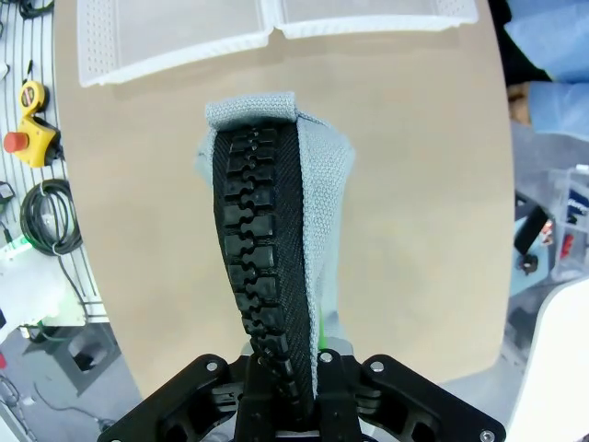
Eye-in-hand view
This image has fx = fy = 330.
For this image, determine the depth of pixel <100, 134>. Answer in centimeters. 37.1 cm
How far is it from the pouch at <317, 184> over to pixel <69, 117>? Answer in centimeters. 43.5 cm
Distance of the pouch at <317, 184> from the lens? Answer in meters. 0.094 m
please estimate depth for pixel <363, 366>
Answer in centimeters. 10.0 cm
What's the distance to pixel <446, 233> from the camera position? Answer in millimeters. 397 mm
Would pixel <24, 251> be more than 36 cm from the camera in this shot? yes
